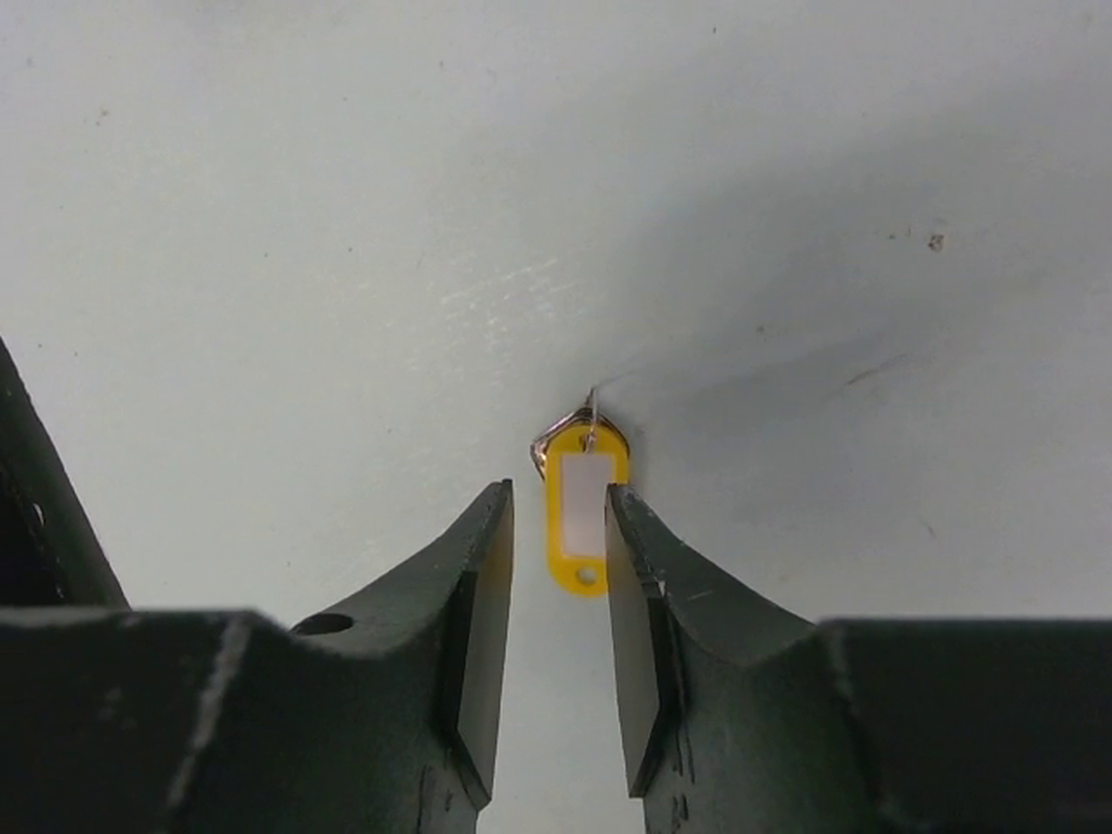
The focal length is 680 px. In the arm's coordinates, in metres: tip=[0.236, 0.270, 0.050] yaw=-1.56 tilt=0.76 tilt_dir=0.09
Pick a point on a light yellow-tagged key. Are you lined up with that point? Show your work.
Light yellow-tagged key: pixel (581, 456)
Going straight down, the gripper lands at: (569, 471)
Gap right in the image ≈ 0.003 m
Gap up in the image ≈ 0.004 m
Image right, in the arm's axes = (cos(yaw), sin(yaw)) = (cos(-1.56), sin(-1.56)) = (0.011, -1.000)
Image up, in the arm's axes = (-sin(yaw), cos(yaw)) = (1.000, 0.011)
Move = gap right × image right + gap up × image up = 0.003 × (0.011, -1.000) + 0.004 × (1.000, 0.011) = (0.004, -0.003) m
Target = tip + move = (0.236, 0.270) + (0.004, -0.003) = (0.240, 0.267) m
Length of the move = √(0.004² + (-0.003)²) = 0.005 m
Lined up (within 0.02 m)? 0.005 < 0.02, so yes
